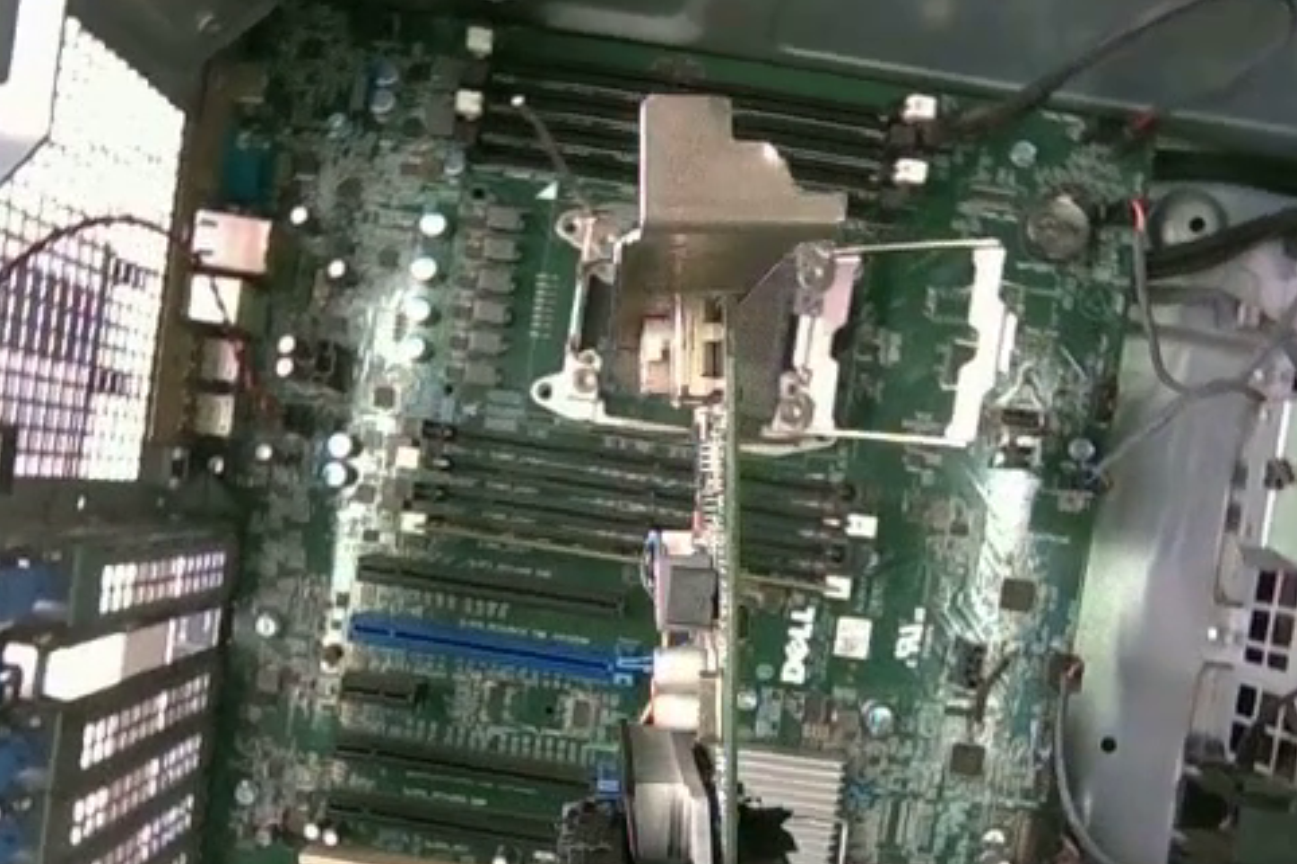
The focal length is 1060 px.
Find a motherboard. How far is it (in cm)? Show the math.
Location: (450, 650)
Opposite edges: (224, 477), (1083, 574)
Size in the image = √((1083 − 224)² + (574 − 477)²) = 864 px
Actual size ≈ 29.0 cm
Depth = focal length × actual size / size in the image = 1060 × 29.0 / 864 = 35.6 cm
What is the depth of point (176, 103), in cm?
30.9
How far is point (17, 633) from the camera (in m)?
0.250
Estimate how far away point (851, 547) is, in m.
0.352
